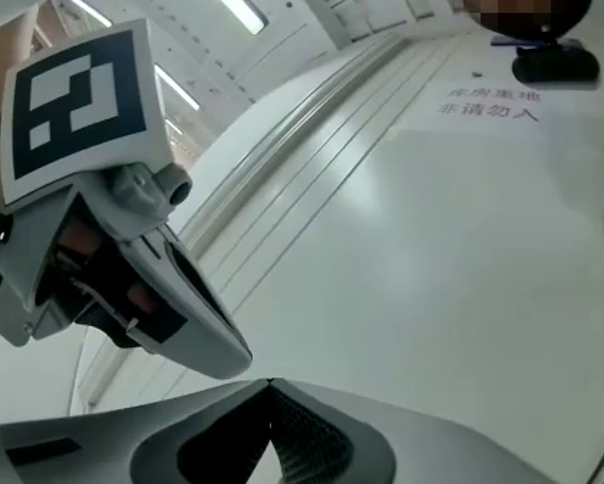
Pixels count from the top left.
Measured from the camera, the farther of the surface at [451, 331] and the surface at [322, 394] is the surface at [451, 331].
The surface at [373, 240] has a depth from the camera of 27 centimeters.
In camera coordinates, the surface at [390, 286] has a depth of 23 centimeters.
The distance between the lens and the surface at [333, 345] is 21 centimeters.
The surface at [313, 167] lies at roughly 48 centimeters from the camera.
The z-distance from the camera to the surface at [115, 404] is 34 centimeters.
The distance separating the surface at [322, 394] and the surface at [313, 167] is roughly 46 centimeters.
